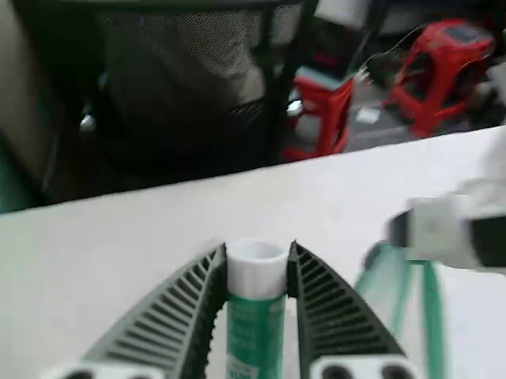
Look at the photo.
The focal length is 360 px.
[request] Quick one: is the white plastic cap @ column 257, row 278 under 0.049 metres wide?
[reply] yes
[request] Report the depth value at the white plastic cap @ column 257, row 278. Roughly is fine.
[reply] 12 centimetres
